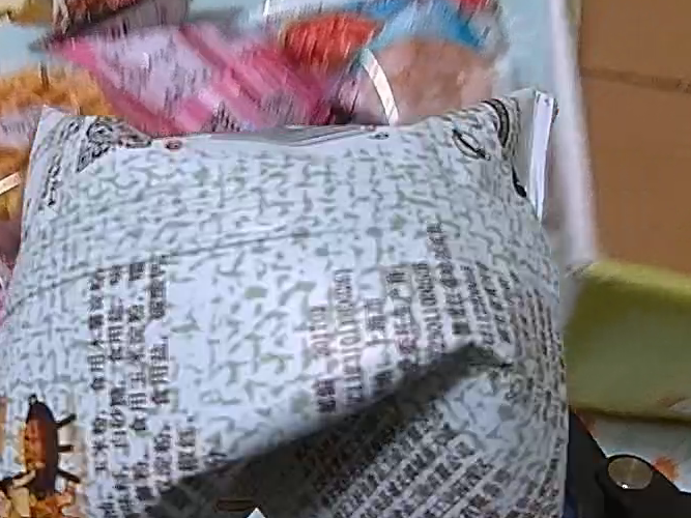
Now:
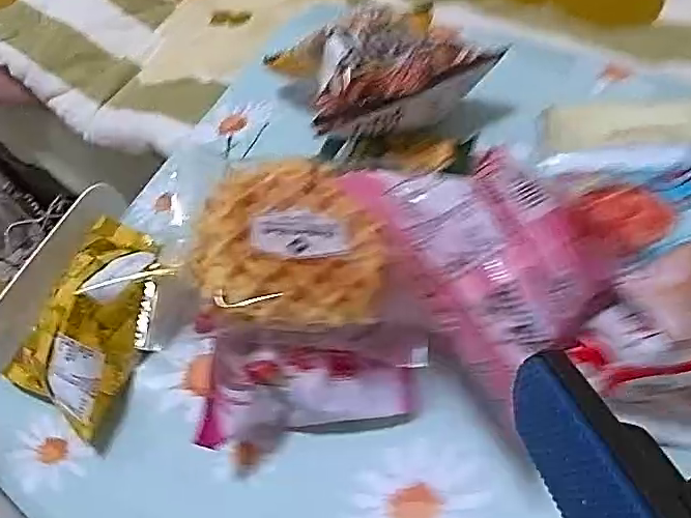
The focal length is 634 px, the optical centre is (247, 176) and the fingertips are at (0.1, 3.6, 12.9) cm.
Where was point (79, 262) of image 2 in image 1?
out of view
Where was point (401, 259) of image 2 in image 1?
[119, 111]
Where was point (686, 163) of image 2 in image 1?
out of view
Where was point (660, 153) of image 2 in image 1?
out of view
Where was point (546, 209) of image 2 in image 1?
[249, 45]
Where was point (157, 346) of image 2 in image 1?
out of view
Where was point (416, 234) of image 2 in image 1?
[128, 87]
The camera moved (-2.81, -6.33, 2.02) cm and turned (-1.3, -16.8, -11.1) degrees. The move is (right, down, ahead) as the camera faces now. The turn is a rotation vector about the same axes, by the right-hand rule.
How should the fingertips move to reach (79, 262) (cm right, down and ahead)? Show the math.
Same point in image 1: out of view, so can't triangulate
Estimated depth ≈ 35.3 cm
Right of the camera ≈ -9.7 cm
Down from the camera ≈ 5.0 cm
Offset = (right, down, depth) − fingertips = (-9.7, 5.0, 35.3) − (0.1, 3.6, 12.9) = (-9.8, 1.4, 22.4) cm
Would the fingertips close on that exact spot? no
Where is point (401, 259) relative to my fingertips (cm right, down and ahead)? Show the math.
Same point in image 1: (119, 111)
Lens distortion: small
Corrected for the turn = (119, 111) rotated by (1.3, 16.8, 11.1) degrees = (322, 92)
Parallax in y = 92 − 259 = -167 px
Pixels from centre = 92 − 176 = -84 px
Depth = (focal length × move down − pixels from centre × move ahead) ÷ parallax = (634 × (-6.33) − (-84) × 2.02) ÷ (-167) = (-4013.22 − (-169.68)) ÷ (-167) = -3843.54 ÷ (-167) = 23.0 cm
Right of the camera = (x − centre x) × depth ÷ focal length = (401 − 247) × 23.0 ÷ 634 = 5.6 cm
Down from the camera = (y − centre y) × depth ÷ focal length = (259 − 176) × 23.0 ÷ 634 = 3.0 cm
Offset = (right, down, depth) − fingertips = (5.6, 3.0, 23.0) − (0.1, 3.6, 12.9) = (5.5, -0.6, 10.1) cm
Would the fingertips close on that exact spot? no
